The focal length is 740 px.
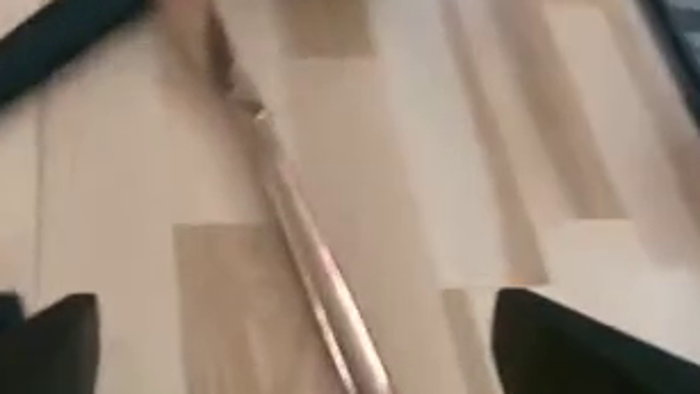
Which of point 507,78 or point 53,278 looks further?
point 507,78

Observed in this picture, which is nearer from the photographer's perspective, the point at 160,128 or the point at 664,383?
the point at 664,383

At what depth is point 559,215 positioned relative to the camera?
0.30 meters

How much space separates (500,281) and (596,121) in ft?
0.32

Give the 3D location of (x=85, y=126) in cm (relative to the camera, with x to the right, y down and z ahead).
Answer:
(-9.4, -2.5, 25.1)

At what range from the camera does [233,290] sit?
0.24 m

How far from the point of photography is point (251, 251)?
0.25 m

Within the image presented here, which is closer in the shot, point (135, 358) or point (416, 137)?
point (135, 358)

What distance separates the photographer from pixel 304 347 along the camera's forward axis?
0.24m

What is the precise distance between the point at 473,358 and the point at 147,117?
0.14 m

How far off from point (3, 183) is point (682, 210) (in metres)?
0.26

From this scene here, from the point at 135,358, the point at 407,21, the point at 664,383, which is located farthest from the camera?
the point at 407,21

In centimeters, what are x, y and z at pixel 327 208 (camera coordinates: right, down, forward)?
(-0.9, 0.4, 26.7)

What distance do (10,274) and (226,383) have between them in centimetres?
7.6

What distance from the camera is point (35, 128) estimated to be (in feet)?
0.80

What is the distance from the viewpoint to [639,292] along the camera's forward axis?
0.29m

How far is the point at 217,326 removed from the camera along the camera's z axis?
231 millimetres

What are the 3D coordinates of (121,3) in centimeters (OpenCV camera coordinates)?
(-8.6, -7.4, 27.0)

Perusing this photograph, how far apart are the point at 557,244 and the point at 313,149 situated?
0.10 meters

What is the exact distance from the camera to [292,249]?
0.827 feet

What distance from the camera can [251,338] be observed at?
234mm

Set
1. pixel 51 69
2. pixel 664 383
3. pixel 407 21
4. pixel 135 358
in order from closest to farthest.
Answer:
pixel 664 383
pixel 135 358
pixel 51 69
pixel 407 21

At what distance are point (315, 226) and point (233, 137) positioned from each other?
0.150 ft
